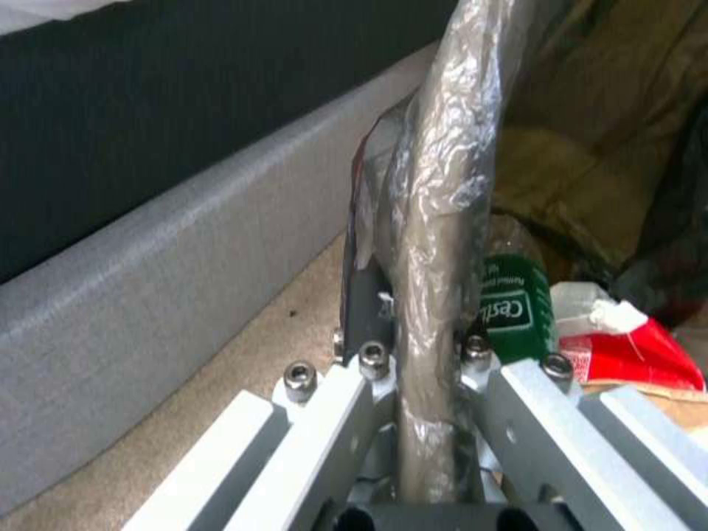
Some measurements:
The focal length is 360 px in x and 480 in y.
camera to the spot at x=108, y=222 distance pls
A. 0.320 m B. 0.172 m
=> A
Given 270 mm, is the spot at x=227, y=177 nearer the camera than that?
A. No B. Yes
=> A
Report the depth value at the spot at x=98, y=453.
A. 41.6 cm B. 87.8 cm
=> A
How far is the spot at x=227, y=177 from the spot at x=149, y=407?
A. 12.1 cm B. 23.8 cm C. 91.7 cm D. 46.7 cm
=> B
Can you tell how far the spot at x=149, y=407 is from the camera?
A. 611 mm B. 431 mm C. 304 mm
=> B
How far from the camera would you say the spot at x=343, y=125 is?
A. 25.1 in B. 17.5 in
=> B
